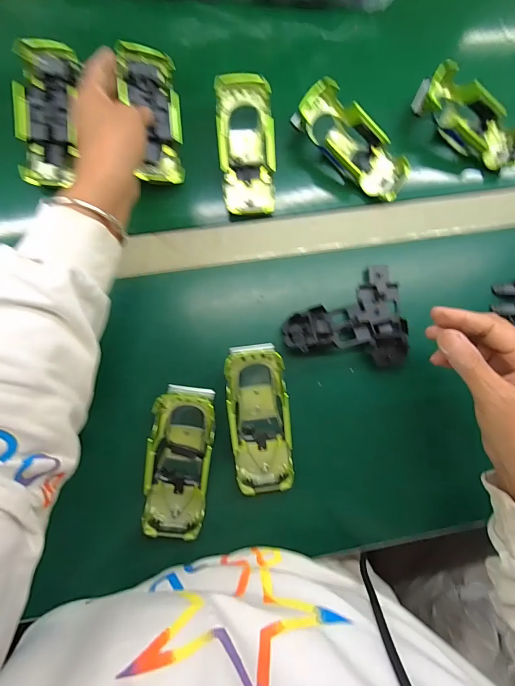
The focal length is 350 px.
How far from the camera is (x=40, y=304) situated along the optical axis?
0.723 ft

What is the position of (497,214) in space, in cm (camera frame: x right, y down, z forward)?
(27.2, -14.7, 37.3)

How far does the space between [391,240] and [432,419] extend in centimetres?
20.8

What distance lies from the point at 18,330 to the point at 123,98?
10.29 inches

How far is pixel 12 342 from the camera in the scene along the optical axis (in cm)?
21.0

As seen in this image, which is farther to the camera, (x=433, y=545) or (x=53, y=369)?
(x=433, y=545)

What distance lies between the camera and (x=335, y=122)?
1.194 feet

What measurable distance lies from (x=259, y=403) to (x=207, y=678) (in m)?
0.192

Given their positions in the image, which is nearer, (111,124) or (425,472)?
(111,124)

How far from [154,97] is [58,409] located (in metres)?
0.319

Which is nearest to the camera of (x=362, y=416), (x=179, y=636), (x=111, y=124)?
(x=179, y=636)

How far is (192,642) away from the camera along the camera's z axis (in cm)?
21.4

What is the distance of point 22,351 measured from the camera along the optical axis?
21.4 centimetres

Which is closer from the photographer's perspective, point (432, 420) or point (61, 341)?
point (61, 341)

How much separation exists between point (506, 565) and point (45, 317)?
14.82 inches

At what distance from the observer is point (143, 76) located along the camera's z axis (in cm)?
34.2

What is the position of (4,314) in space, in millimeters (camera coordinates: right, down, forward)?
(-149, -18, 210)

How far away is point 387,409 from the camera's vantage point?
0.361m

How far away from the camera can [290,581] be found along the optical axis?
26.7 centimetres

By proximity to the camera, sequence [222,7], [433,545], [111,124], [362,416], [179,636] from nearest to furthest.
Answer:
[179,636]
[111,124]
[362,416]
[222,7]
[433,545]

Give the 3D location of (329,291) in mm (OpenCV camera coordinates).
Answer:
(80, -57, 373)

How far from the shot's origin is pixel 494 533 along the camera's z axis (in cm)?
29.2
